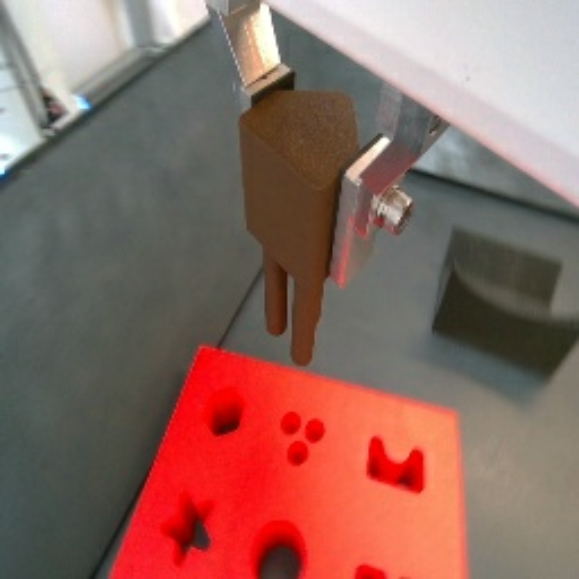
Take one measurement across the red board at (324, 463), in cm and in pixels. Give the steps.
Physical span ≈ 23.7 cm
Opposite edges: (154, 463), (460, 463)
Span in the image = 460 − 154 = 306 px
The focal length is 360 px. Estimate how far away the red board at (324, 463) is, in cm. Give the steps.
Distance = focal length × physical span / span in the image = 360 × 23.7 / 306 = 27.9 cm
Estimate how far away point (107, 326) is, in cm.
31.4
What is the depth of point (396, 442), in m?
0.280
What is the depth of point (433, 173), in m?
0.536
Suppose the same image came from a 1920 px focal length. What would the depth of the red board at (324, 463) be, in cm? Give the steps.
Distance = focal length × physical span / span in the image = 1920 × 23.7 / 306 = 148.7 cm
